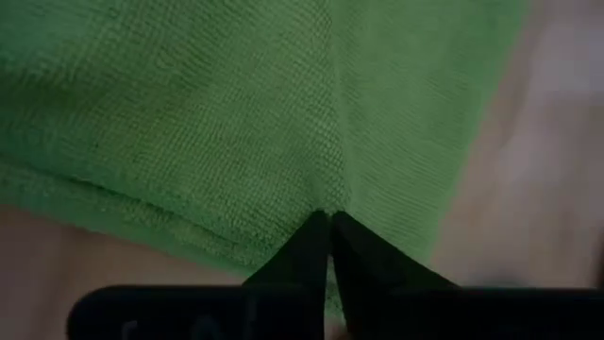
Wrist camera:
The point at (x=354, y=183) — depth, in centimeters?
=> about 11.8 centimeters
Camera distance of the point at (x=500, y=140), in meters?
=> about 0.165 meters
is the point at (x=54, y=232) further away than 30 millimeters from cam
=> yep
